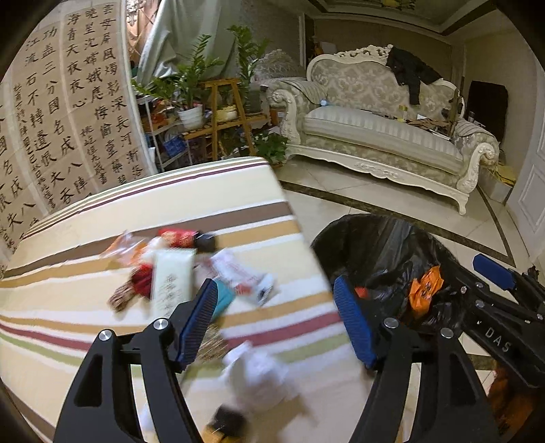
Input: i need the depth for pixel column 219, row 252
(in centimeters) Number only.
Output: 20.0
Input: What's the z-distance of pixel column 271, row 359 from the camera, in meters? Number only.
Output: 0.111
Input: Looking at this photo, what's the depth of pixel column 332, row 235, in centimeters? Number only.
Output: 35.5
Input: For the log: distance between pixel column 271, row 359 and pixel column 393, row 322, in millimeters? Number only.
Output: 77
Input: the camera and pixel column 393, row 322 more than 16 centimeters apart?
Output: No
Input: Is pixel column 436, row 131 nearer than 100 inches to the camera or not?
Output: Yes
